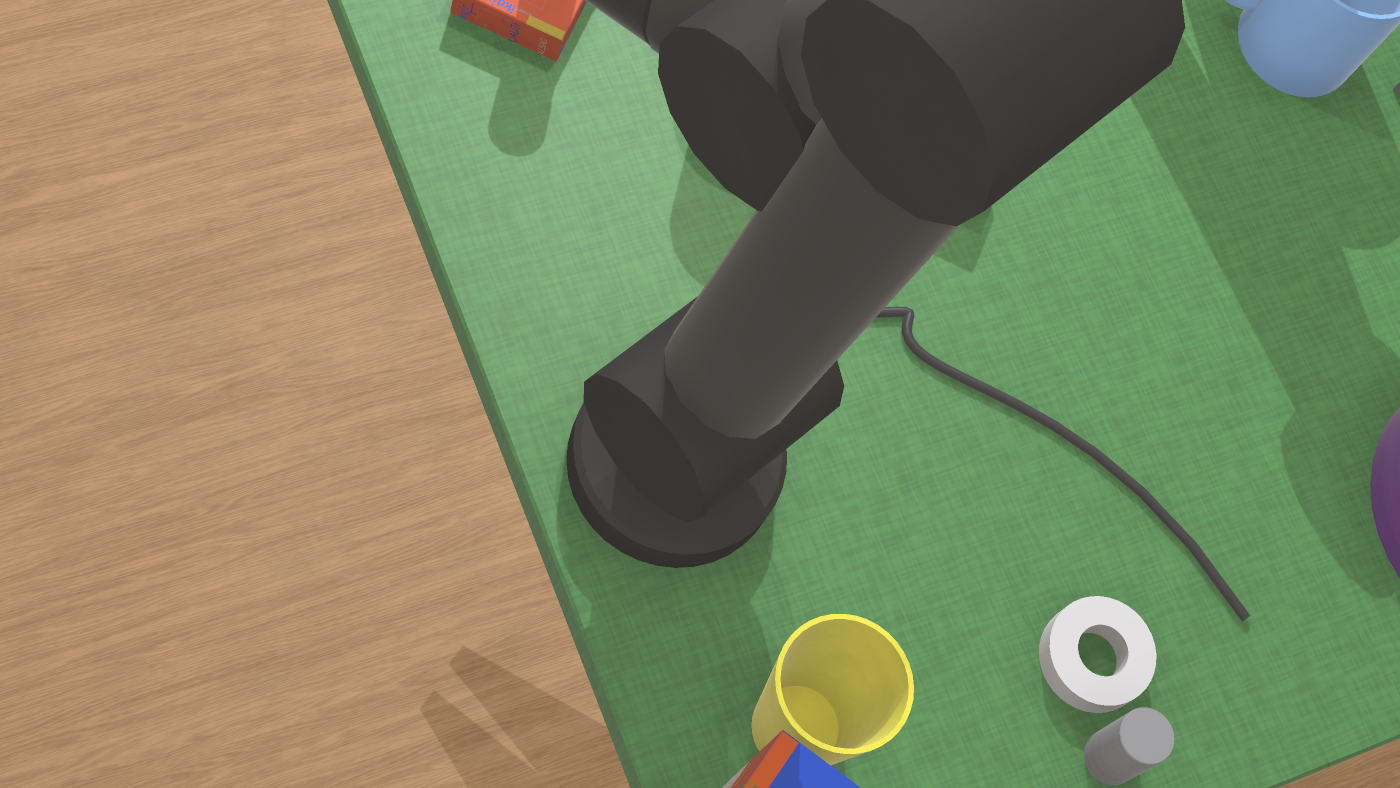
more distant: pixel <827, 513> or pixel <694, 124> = pixel <827, 513>
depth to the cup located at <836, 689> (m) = 1.30
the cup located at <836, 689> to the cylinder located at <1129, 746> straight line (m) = 0.17
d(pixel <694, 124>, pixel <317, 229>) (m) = 1.38
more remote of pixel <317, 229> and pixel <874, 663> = pixel <317, 229>
